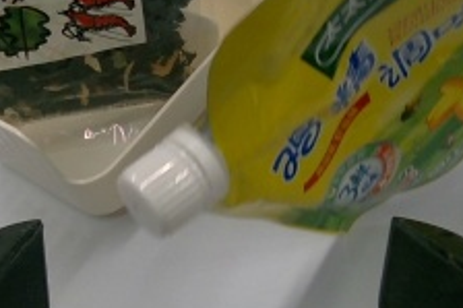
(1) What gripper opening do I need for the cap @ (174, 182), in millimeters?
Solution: 24 mm
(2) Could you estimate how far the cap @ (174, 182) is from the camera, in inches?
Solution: 4 in
